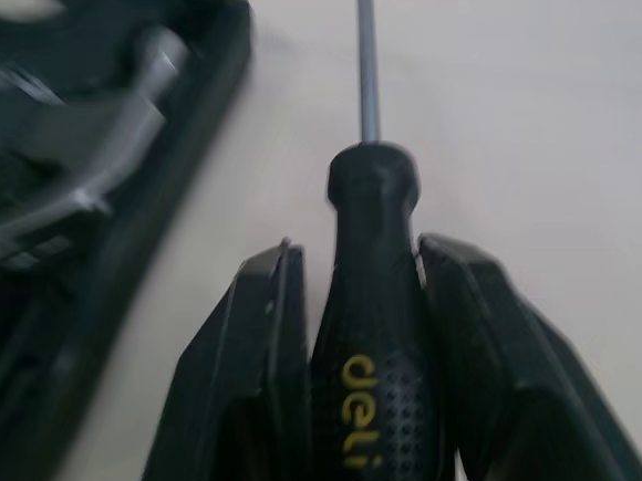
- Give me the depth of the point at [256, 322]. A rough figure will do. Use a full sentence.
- The photo places the point at [256, 322] at a depth of 0.06m.
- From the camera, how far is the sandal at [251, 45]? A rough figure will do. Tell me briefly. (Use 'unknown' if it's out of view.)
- unknown
